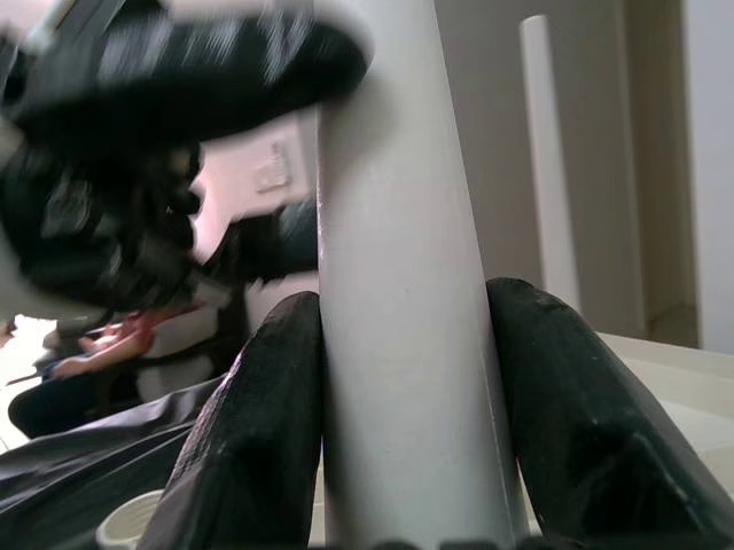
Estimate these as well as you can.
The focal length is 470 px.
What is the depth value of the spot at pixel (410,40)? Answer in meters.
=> 0.087 meters
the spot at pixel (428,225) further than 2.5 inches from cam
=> yes
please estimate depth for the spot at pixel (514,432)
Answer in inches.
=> 3.0 inches
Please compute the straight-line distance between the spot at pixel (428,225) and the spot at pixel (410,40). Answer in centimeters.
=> 3.6 centimeters
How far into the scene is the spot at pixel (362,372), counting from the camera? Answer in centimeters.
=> 7.7 centimeters
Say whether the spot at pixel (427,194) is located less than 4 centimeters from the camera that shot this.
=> no
